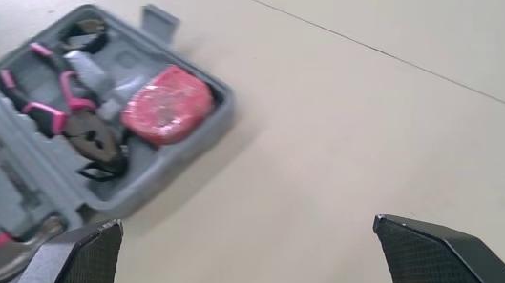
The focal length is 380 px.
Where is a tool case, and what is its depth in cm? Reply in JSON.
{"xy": [42, 163], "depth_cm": 24.7}
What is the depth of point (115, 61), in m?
0.302
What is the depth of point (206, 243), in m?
0.216
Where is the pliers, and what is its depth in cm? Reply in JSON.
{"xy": [91, 136], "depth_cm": 25.5}
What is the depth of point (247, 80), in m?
0.278
